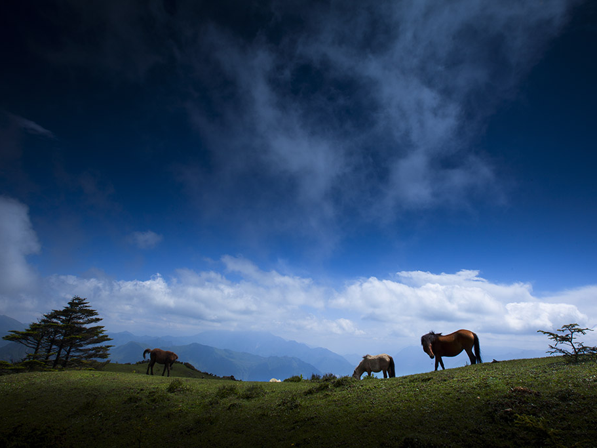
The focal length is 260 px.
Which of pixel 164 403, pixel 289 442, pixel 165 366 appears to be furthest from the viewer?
pixel 165 366

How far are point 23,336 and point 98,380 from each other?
2489 centimetres

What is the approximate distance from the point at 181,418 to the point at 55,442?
4.86 metres

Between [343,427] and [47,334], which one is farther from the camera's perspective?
[47,334]

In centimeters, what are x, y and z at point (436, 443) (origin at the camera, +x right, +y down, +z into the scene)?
(377, 597, 673)

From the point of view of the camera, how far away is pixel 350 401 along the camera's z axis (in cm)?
1100

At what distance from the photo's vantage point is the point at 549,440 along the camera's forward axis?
579 centimetres

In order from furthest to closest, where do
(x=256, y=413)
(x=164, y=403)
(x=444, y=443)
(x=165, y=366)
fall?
(x=165, y=366)
(x=164, y=403)
(x=256, y=413)
(x=444, y=443)

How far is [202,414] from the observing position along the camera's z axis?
12617 millimetres

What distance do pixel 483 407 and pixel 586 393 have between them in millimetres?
2874

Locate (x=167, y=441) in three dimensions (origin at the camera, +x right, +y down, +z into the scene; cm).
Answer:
(-511, 873, 1062)

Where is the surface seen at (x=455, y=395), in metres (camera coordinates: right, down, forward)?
(5.83, 6.37, 9.12)

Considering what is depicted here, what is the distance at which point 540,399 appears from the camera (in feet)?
24.6

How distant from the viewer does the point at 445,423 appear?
296 inches

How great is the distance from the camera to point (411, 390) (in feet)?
35.8

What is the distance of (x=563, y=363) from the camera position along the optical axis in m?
11.6

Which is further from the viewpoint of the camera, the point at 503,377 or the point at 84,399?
the point at 84,399

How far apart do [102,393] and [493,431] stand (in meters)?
20.1

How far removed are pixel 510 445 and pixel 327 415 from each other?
594 centimetres

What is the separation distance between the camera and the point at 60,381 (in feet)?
63.9

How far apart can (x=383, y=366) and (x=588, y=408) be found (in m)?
15.3

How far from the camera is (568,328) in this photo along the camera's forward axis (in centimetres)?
1251

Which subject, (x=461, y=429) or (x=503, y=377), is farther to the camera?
(x=503, y=377)
